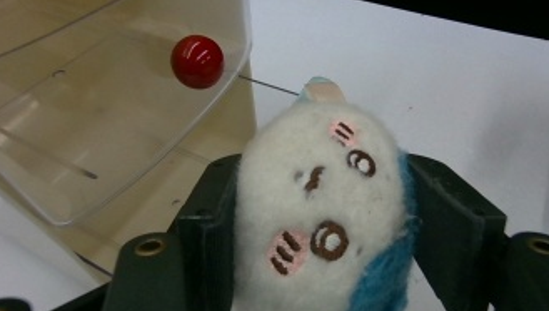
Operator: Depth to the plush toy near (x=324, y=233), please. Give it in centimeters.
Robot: 7.7 centimeters.
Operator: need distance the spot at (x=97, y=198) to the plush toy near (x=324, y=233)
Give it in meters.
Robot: 0.082 meters.
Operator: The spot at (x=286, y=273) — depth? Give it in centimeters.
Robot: 7.7 centimeters.
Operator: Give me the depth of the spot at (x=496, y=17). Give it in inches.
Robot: 17.6 inches.
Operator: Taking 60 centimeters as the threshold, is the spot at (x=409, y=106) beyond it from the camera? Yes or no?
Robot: No.
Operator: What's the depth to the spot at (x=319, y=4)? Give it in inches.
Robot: 16.8 inches.
